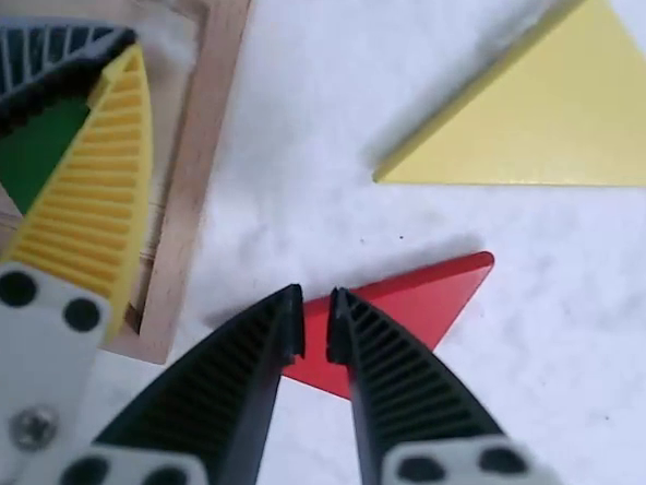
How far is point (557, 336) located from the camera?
0.168 metres

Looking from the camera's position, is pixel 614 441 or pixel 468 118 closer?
pixel 468 118

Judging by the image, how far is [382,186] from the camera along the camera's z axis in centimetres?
15.0

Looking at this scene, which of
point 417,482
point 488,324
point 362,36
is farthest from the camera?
point 488,324

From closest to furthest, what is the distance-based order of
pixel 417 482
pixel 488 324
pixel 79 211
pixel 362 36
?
pixel 417 482
pixel 79 211
pixel 362 36
pixel 488 324

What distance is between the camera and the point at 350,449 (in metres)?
0.190

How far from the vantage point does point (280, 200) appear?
0.503 ft

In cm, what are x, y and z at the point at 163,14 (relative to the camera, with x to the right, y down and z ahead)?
(-4.3, -6.1, 13.4)

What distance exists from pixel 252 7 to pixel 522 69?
0.243 ft

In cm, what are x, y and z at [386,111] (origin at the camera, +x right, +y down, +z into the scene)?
(1.8, -3.8, 14.2)

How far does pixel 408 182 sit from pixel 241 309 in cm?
7.1

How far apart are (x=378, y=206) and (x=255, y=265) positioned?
4.5 centimetres

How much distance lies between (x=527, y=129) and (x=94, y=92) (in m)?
0.116

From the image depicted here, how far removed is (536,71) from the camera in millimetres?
132

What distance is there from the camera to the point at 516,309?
0.539 feet

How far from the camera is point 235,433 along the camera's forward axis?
0.286 ft

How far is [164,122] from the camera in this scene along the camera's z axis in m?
0.144

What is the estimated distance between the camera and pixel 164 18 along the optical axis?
134 millimetres

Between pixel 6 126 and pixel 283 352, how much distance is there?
0.285 feet

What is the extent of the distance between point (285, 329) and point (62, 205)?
2.26 inches

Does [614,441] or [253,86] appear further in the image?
[614,441]

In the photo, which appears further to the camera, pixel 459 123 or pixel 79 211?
pixel 459 123

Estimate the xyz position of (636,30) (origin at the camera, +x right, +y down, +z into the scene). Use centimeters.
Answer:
(8.4, -5.7, 13.1)
